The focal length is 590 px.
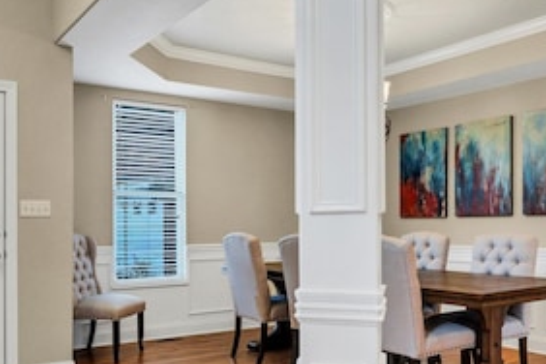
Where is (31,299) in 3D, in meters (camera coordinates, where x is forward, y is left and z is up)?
(3.94, 1.65, -0.81)

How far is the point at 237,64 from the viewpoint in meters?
5.86

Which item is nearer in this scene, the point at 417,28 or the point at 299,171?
the point at 299,171

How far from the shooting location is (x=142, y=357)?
15.7 feet

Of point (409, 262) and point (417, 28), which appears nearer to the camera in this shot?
point (409, 262)

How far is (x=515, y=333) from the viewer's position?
379 cm

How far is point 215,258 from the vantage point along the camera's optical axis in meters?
6.06

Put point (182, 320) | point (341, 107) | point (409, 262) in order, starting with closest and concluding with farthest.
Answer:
point (341, 107) < point (409, 262) < point (182, 320)

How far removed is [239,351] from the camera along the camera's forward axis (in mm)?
5082

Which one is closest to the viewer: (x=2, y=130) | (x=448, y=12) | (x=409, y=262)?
(x=409, y=262)

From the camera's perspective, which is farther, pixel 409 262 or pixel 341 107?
pixel 409 262

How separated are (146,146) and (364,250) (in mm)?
4352

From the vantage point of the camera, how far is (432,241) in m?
4.94

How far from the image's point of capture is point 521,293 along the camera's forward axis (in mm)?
3442

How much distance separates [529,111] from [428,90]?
920 mm

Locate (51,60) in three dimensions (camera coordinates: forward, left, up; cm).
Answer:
(416, 154, 82)

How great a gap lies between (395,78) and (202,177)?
2.17 metres

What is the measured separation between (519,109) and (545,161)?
544 mm

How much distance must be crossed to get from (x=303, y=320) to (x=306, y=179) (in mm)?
430

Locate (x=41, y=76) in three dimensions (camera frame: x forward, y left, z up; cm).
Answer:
(412, 159, 71)

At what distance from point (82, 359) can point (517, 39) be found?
4.42 meters

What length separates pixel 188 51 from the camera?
5525 millimetres

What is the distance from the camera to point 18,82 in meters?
4.02
